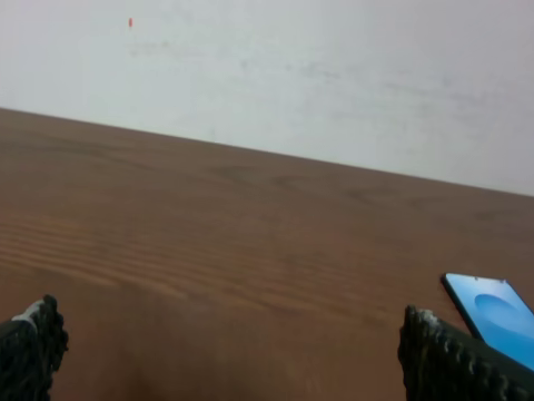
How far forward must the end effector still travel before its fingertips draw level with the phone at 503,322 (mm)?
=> 182mm
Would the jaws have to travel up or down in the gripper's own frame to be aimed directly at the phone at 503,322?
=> down
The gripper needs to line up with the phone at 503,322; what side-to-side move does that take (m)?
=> right by 0.253m
